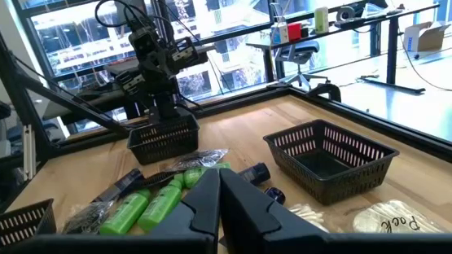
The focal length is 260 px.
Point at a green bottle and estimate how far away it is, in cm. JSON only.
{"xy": [118, 225], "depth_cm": 36.2}
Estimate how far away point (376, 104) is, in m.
2.505
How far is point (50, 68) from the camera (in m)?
3.476
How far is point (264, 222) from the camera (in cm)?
6.2
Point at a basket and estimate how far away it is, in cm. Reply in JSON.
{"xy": [335, 161], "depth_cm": 42.2}
